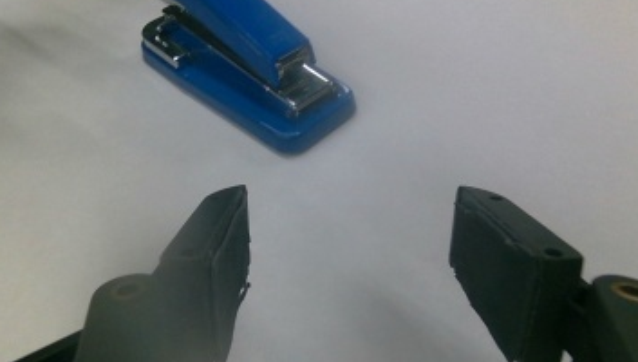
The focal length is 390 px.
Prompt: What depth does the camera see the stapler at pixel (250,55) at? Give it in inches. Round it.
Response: Roughly 7 inches from the viewpoint.

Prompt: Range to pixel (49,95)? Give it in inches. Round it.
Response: Looks like 9 inches.

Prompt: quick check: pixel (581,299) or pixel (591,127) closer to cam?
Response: Should be pixel (581,299).

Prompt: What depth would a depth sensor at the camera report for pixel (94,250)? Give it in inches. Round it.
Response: Roughly 6 inches.

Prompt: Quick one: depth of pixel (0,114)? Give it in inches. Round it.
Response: Depth: 8 inches.

